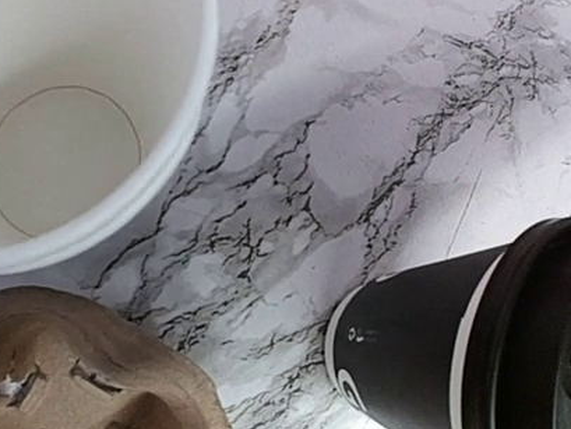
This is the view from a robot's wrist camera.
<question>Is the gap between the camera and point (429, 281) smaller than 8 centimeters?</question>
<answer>nope</answer>
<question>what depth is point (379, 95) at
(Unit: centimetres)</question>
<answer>approx. 23.2 centimeters</answer>
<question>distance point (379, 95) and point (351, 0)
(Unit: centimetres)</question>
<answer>approx. 5.7 centimeters</answer>
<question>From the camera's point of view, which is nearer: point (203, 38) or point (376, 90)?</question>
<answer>point (203, 38)</answer>
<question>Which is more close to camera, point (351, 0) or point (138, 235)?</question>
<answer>point (138, 235)</answer>
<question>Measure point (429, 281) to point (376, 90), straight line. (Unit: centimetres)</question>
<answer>approx. 12.4 centimeters</answer>
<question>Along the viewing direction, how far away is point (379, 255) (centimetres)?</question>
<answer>approx. 21.9 centimeters</answer>
